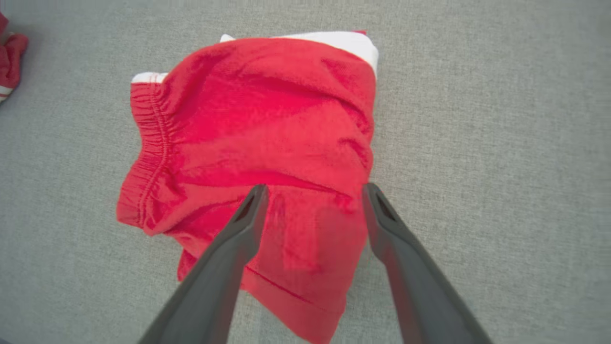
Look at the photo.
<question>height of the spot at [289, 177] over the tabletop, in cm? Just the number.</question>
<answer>4.5</answer>
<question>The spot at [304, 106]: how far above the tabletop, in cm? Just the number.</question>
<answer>4.6</answer>
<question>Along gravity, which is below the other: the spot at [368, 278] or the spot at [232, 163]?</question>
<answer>spot at [368, 278]</answer>
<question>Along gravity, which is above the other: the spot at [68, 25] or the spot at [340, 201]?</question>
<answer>spot at [340, 201]</answer>
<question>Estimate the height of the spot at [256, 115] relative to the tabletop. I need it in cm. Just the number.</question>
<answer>4.2</answer>
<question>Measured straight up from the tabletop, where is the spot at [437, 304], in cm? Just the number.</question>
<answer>10.8</answer>
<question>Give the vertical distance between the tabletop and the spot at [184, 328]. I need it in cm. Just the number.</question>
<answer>12.0</answer>
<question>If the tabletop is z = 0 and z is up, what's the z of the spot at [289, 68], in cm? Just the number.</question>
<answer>5.6</answer>
